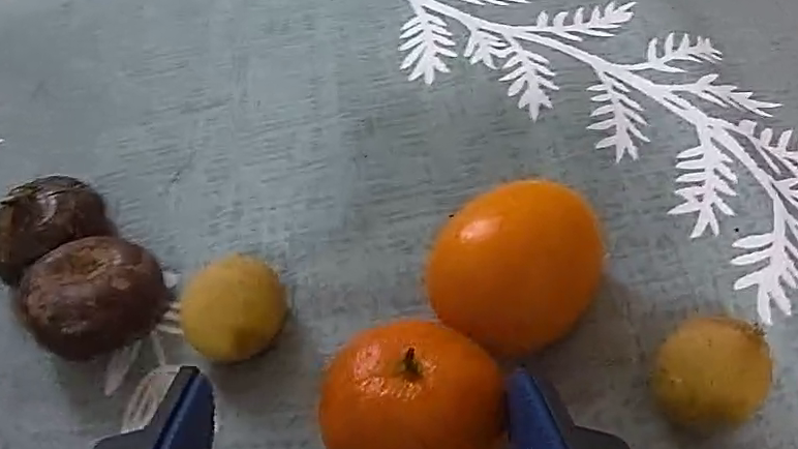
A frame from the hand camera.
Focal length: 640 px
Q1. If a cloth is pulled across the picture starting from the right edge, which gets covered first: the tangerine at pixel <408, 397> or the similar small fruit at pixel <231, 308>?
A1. the tangerine

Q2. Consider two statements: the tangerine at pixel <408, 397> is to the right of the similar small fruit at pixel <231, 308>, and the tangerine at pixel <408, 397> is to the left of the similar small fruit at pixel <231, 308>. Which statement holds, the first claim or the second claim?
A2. the first claim

